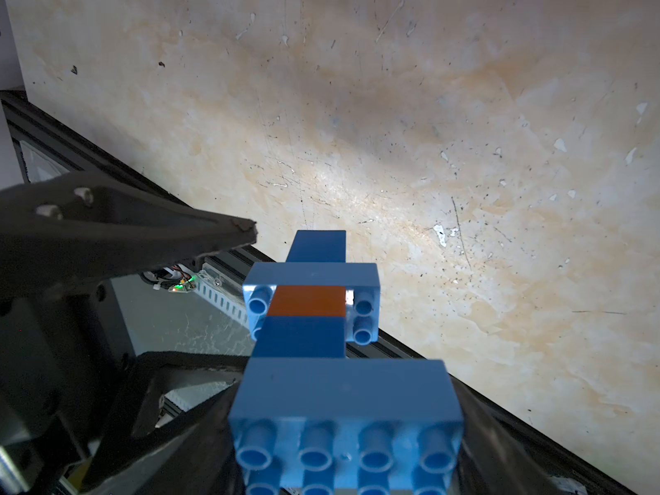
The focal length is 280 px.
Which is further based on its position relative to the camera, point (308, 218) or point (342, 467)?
point (308, 218)

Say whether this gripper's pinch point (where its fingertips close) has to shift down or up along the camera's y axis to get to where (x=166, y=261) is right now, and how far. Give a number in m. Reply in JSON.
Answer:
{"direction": "up", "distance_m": 0.043}

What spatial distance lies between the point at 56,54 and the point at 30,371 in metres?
0.451

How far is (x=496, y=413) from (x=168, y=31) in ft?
1.692

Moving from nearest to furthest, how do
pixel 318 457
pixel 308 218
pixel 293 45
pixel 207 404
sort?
pixel 318 457 < pixel 207 404 < pixel 293 45 < pixel 308 218

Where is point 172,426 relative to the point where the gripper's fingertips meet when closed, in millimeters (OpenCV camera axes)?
(-74, 26, 31)

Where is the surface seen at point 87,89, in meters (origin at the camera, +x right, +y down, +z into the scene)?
(-0.313, -0.191, 0.366)

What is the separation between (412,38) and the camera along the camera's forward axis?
20.0 cm

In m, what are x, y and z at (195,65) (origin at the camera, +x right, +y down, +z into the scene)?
(-0.137, -0.175, 0.286)

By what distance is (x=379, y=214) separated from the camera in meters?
0.269

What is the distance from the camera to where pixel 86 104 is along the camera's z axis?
37.9cm

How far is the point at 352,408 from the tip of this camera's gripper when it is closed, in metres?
0.021

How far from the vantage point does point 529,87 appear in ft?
0.601

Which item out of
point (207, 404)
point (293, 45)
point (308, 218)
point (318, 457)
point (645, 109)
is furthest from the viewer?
point (308, 218)

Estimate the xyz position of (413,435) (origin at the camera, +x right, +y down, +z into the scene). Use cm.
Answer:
(2.3, 4.7, 7.5)

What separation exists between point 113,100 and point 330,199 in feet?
1.013

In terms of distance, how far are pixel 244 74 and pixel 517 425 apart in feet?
1.467

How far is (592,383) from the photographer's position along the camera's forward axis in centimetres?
24.9

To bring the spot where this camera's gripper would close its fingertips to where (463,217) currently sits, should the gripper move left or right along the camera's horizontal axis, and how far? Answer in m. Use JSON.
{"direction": "right", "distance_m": 0.113}

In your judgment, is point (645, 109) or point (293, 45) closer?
point (645, 109)

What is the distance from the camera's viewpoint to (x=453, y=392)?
0.264 ft

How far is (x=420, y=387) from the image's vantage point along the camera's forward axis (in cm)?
8.2

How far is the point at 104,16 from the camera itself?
30.9 cm

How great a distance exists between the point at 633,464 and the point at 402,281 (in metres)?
0.278

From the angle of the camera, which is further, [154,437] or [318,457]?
[154,437]

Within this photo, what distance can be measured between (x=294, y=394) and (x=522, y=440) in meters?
0.346

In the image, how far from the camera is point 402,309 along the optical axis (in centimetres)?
30.3
